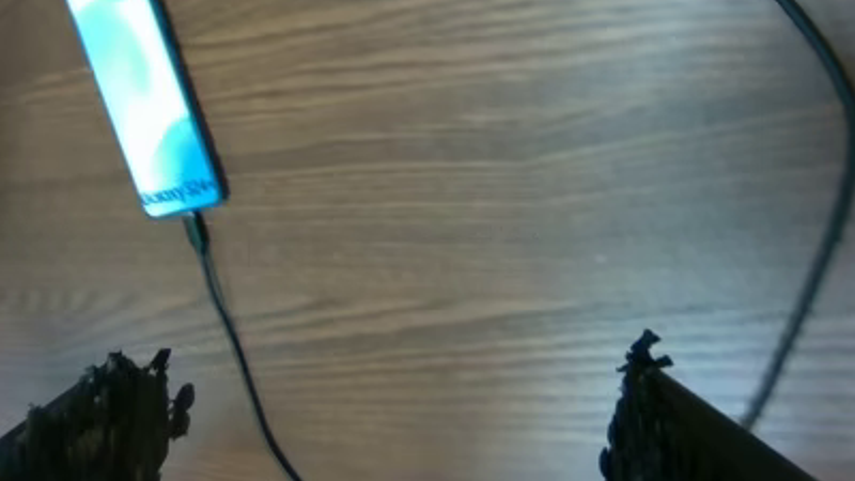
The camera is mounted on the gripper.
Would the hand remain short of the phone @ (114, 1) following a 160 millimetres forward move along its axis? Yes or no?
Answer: Yes.
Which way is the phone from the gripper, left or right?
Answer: Left.
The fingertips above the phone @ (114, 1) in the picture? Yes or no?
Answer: No.
